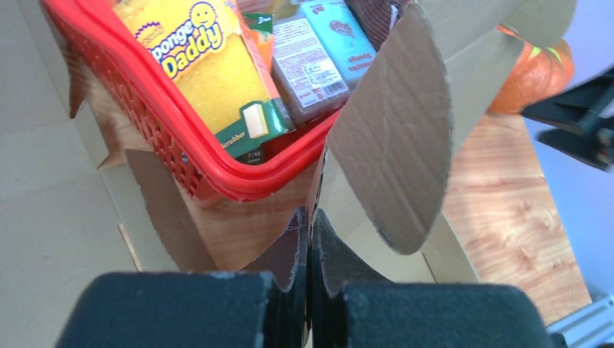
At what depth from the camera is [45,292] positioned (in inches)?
10.92

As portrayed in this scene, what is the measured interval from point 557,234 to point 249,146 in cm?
69.7

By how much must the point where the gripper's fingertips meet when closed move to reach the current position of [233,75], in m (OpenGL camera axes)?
(-0.052, 0.086, -0.060)

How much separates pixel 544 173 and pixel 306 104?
624mm

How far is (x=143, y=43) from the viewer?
208 millimetres

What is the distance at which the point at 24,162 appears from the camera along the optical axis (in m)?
0.298

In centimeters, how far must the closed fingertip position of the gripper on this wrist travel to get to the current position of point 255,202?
24.6

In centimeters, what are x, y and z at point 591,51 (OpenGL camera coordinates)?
(57.6, 25.8, -63.8)

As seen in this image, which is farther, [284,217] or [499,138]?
[499,138]

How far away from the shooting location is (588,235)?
2.166 ft

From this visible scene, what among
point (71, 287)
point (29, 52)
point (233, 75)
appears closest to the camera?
point (233, 75)

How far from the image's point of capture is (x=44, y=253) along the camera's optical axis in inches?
11.20

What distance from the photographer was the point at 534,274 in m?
0.565

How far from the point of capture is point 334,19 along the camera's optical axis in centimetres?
37.7

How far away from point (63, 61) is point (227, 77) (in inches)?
9.85

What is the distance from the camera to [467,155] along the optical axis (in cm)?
58.1

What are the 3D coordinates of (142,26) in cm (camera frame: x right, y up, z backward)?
(-11.4, 10.0, -20.6)

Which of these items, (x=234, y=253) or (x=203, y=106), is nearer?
(x=203, y=106)

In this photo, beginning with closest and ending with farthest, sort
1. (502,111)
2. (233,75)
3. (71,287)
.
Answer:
(233,75) → (71,287) → (502,111)

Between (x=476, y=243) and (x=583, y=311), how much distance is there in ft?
0.947

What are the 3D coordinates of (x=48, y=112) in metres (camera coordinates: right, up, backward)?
(-0.272, 0.067, -0.318)

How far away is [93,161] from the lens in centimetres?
31.8

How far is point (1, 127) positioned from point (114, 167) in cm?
10.2

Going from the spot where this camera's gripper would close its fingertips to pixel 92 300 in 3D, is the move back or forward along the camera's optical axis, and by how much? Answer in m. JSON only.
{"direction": "back", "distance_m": 0.118}

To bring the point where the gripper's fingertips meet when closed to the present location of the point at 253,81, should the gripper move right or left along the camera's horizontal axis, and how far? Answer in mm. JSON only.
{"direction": "left", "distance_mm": 39}

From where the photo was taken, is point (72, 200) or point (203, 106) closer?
point (203, 106)
